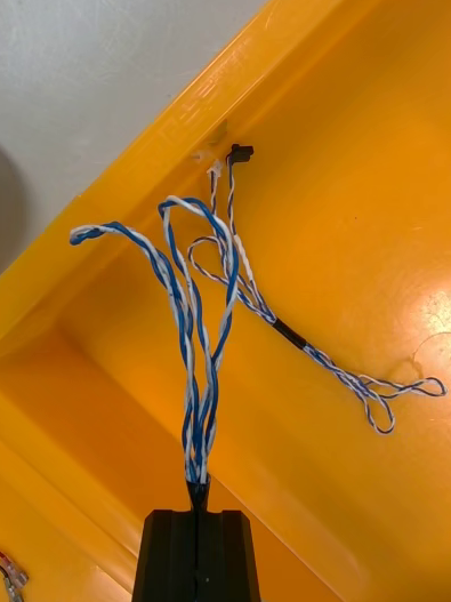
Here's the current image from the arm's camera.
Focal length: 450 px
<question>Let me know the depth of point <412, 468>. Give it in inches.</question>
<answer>Looks like 9.7 in.</answer>
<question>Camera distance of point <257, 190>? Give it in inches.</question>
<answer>8.2 in from the camera.</answer>
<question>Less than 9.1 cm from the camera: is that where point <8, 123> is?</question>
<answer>No.</answer>
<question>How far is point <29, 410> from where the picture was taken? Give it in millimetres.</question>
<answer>Roughly 173 mm.</answer>
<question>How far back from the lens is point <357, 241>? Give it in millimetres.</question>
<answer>That's 216 mm.</answer>
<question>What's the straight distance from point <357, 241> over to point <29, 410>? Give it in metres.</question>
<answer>Roughly 0.162 m in a straight line.</answer>
